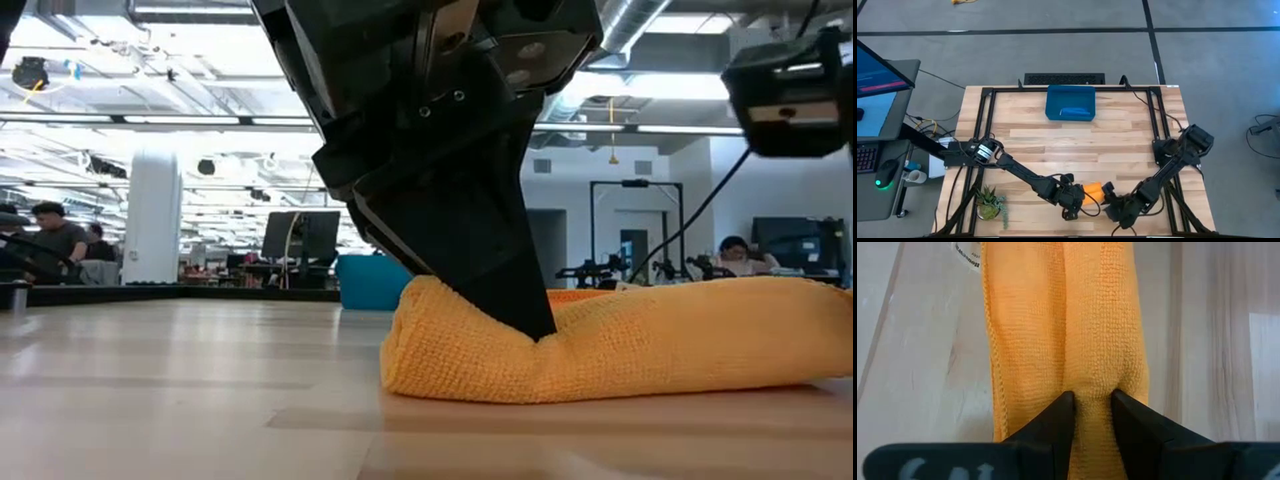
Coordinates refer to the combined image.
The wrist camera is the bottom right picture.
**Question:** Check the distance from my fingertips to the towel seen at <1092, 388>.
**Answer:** Right now, the towel seen at <1092, 388> is 1 cm from the gripper tips.

